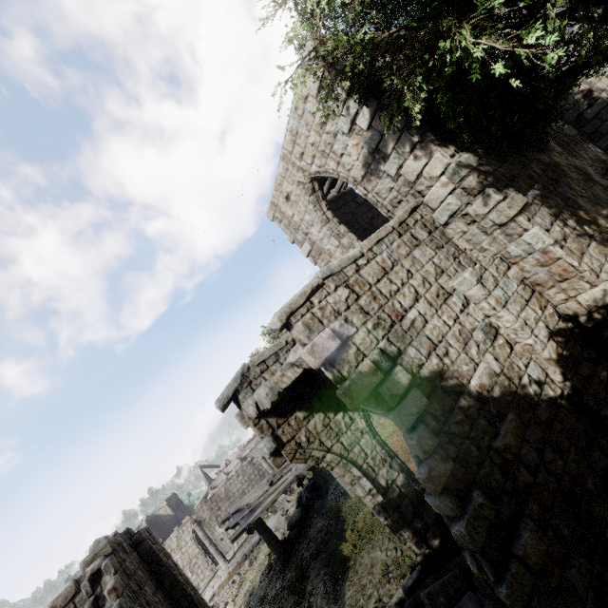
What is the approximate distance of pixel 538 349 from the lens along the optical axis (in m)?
6.04

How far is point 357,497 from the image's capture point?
12422mm

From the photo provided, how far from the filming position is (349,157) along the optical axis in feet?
26.9

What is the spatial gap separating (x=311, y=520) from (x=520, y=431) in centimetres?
1318

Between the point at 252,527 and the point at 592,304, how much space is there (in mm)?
11874

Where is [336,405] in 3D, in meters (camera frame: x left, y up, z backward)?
(-0.86, -2.67, -8.02)

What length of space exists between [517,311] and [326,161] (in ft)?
20.4

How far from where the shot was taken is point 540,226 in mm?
6254

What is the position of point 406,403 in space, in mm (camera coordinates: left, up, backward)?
(-1660, -1614, -4941)

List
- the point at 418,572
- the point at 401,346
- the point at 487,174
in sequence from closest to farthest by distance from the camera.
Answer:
the point at 401,346 → the point at 487,174 → the point at 418,572

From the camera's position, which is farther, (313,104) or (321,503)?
(321,503)

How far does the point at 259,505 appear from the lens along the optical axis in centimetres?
1211

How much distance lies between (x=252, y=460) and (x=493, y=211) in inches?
1216

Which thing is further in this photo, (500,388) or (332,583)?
(332,583)

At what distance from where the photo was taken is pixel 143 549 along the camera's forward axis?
10.4m

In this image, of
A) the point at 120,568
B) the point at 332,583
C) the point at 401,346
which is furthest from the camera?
the point at 332,583

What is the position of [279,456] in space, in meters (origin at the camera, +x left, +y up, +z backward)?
(0.58, -3.67, -7.31)

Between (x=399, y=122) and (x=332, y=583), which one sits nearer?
(x=399, y=122)

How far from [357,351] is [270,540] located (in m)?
13.7

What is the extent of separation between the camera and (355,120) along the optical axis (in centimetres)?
751

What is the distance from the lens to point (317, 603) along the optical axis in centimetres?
1012

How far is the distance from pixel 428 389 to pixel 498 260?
3.57 metres

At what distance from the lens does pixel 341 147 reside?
26.9ft
